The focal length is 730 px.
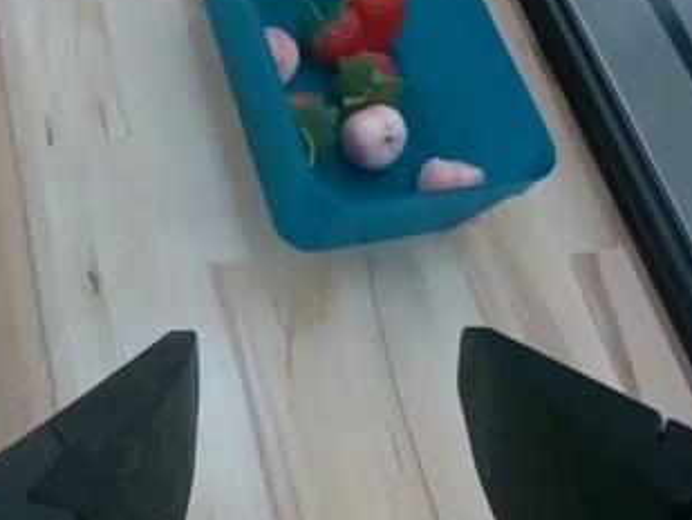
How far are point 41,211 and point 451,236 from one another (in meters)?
0.205

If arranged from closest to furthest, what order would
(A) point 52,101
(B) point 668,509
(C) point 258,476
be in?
(B) point 668,509 < (C) point 258,476 < (A) point 52,101

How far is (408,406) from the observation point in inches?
13.43

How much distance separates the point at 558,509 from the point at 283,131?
259 mm

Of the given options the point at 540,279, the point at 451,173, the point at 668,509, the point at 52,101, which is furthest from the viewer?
the point at 540,279

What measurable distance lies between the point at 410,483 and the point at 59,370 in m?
0.158

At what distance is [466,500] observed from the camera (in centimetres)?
33.4

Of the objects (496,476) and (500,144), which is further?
(500,144)

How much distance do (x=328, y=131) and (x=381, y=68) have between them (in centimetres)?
5.3

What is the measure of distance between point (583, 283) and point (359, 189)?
0.133 meters

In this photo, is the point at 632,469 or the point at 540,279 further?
the point at 540,279

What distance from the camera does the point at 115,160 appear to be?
33.4 cm

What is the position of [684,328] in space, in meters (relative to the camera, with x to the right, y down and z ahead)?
(0.179, 0.036, 0.414)

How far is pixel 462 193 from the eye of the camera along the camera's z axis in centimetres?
32.8

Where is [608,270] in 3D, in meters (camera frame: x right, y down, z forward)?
(0.142, 0.005, 0.418)

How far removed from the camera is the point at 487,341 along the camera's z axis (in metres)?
0.102

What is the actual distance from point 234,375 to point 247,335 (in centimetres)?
2.0

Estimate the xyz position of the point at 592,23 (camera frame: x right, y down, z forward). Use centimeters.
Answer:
(60.9, -59.3, 187.3)

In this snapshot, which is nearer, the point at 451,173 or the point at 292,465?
the point at 292,465

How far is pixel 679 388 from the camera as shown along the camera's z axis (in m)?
0.403

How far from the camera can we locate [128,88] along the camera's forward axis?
1.156ft

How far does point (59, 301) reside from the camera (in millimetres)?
299

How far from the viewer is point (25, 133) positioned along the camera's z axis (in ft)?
1.060
